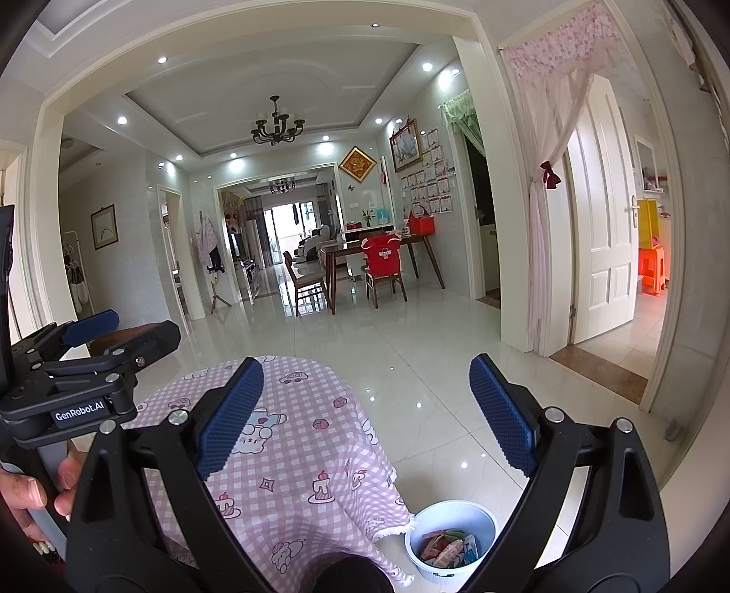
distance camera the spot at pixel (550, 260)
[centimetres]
Somewhere near 138.5 centimetres.
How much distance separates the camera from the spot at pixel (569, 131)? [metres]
The spot at pixel (569, 131) sits about 0.975 metres away.
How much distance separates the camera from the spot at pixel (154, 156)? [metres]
2.653 metres, roughly.
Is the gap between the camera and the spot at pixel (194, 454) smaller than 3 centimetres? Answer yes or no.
no
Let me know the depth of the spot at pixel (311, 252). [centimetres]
Roughly 503.2 centimetres from the viewpoint.
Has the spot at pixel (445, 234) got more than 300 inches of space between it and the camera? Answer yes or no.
no
